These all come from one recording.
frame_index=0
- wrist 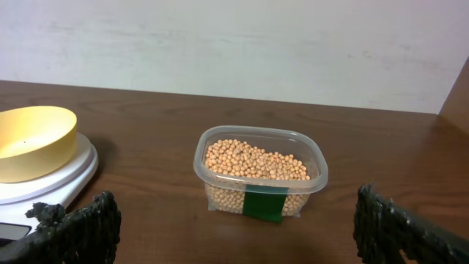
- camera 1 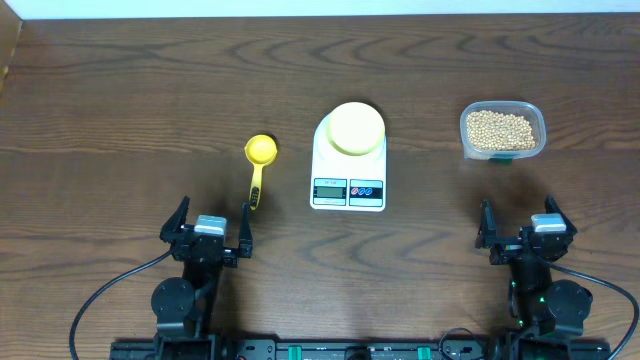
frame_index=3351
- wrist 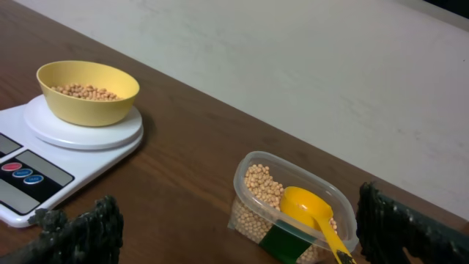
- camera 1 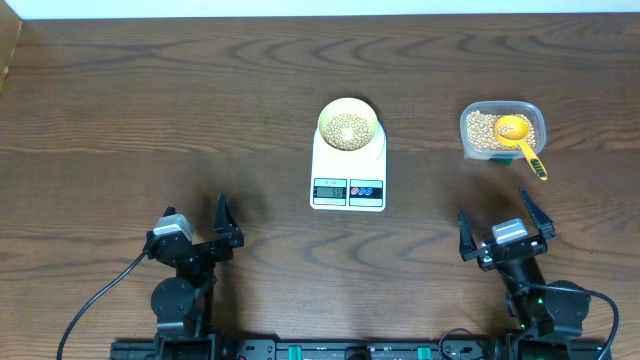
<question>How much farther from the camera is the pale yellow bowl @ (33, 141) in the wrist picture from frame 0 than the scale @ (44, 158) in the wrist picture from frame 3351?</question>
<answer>0.063 m</answer>
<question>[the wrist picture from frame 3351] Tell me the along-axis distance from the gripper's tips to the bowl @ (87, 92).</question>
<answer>0.251 m</answer>
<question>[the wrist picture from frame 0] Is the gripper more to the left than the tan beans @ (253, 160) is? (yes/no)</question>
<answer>Yes</answer>
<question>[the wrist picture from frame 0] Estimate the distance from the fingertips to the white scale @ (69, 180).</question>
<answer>0.283 m</answer>
